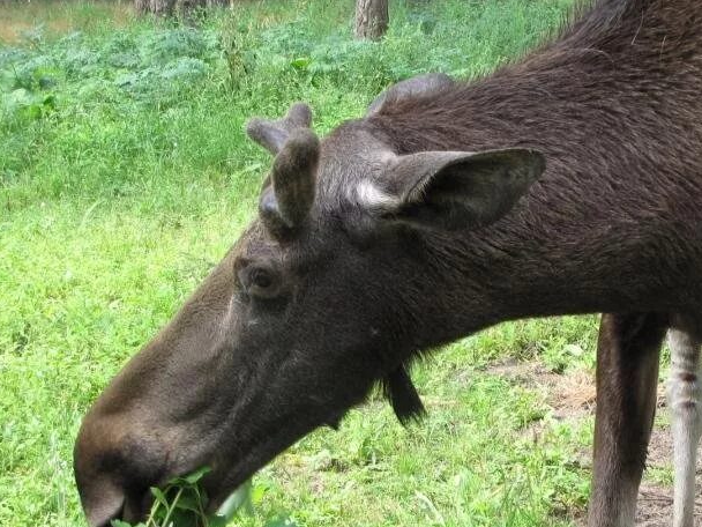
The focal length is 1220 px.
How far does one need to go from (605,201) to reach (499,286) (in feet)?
1.15

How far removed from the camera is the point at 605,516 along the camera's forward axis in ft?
12.2

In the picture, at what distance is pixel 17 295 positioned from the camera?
730 cm

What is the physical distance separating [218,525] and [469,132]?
3.76ft

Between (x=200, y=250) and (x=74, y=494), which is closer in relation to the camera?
(x=74, y=494)

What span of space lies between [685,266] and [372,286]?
85 cm

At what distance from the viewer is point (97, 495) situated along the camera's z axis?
9.52 ft

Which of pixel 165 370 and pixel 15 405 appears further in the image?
pixel 15 405

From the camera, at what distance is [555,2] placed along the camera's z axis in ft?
56.7

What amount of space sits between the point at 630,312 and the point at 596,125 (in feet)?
1.82

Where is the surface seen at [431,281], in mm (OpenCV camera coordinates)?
(199, 44, 3017)

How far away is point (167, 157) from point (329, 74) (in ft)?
7.91

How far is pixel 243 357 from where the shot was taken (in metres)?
2.98

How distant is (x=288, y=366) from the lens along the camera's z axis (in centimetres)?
301

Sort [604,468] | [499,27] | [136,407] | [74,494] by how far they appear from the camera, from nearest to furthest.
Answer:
1. [136,407]
2. [604,468]
3. [74,494]
4. [499,27]

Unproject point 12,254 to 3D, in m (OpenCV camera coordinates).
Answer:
(-2.22, -0.06, 8.21)

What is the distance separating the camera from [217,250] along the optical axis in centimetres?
808

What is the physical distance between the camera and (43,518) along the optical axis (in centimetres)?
490

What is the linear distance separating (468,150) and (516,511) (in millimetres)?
2320

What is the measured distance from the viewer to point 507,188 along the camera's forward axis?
2.59 metres

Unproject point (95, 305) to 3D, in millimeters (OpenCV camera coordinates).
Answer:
(-1446, 240, 7034)

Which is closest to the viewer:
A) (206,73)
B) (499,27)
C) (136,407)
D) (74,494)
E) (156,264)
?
(136,407)

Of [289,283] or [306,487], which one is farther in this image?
[306,487]
